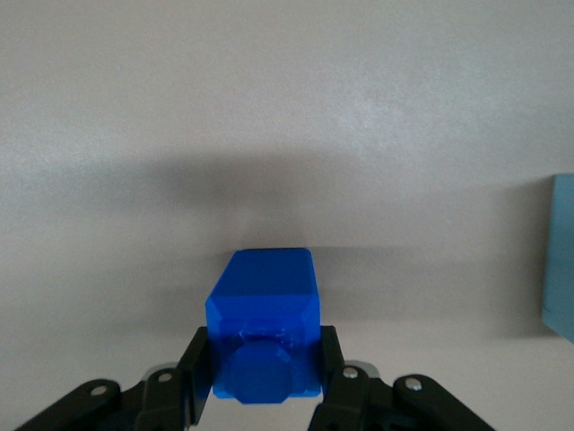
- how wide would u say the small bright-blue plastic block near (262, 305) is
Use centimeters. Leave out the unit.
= 4.4
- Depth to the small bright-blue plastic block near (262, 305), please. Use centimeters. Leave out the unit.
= 13.4
